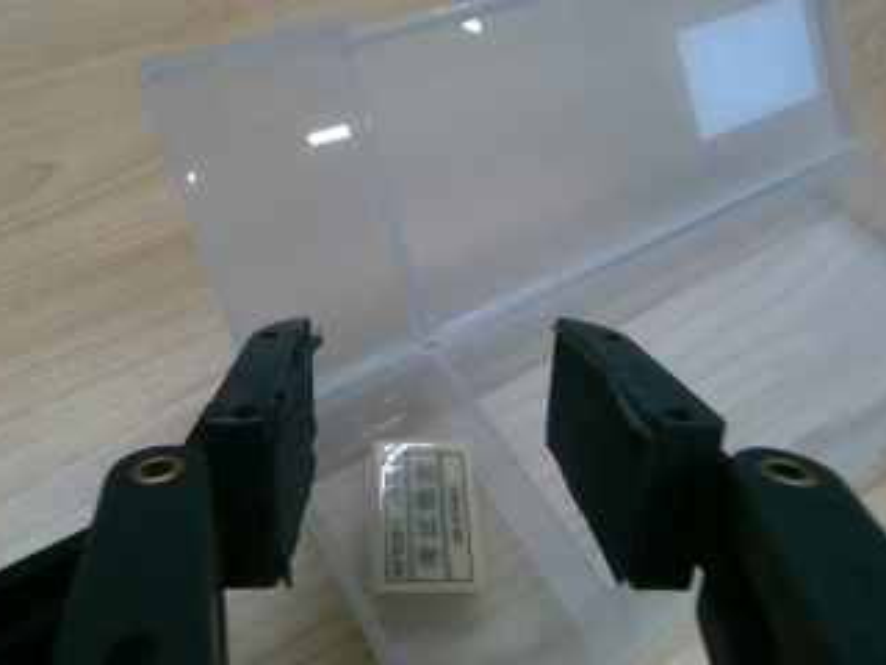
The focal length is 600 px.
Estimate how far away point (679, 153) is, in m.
0.170
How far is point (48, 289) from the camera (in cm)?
16.5
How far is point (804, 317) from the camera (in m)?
0.179
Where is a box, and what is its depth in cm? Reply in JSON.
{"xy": [469, 173], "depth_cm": 14.3}
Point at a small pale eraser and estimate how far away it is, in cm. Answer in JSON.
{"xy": [425, 516], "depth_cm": 13.8}
